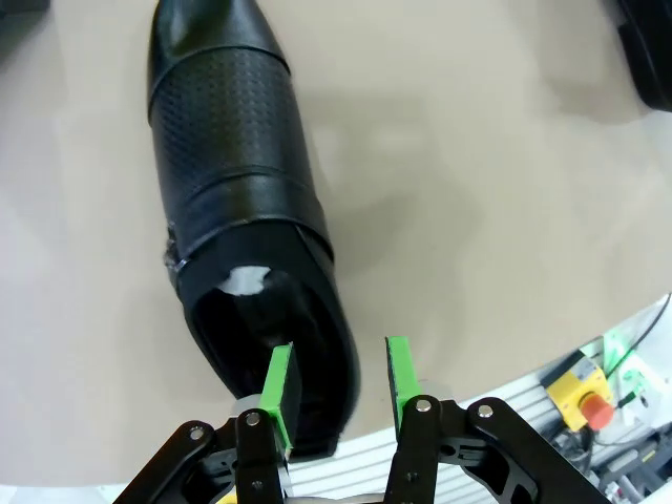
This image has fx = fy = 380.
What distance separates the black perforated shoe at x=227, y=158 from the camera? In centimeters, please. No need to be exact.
15 centimeters
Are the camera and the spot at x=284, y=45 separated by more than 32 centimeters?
nope
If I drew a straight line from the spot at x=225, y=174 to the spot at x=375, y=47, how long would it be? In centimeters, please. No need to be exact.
13 centimeters
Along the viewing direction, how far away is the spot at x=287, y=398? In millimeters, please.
121 millimeters
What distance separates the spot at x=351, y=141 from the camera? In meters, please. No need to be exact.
0.22 meters
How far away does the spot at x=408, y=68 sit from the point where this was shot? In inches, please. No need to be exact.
8 inches
